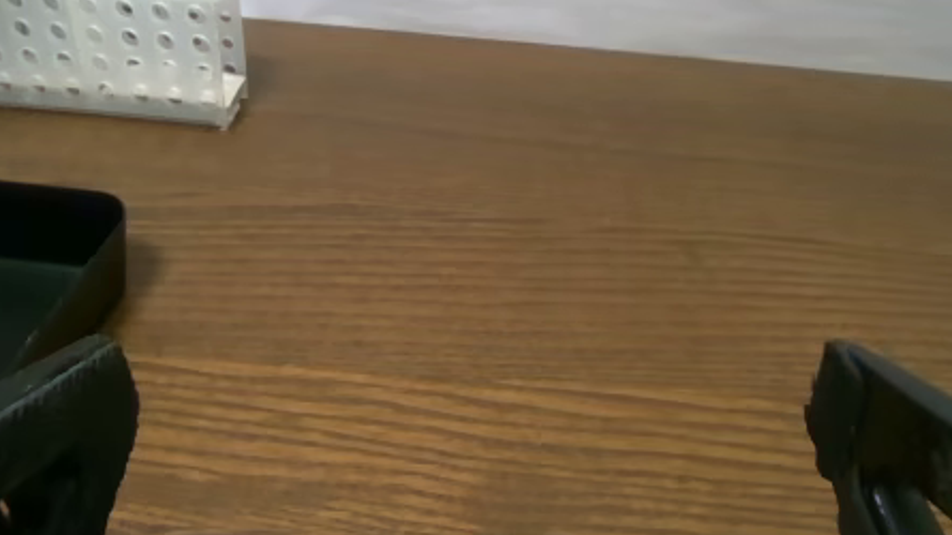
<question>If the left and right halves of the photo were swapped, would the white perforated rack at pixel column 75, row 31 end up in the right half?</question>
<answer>yes</answer>
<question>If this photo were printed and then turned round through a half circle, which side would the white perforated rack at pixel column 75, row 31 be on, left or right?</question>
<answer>right</answer>
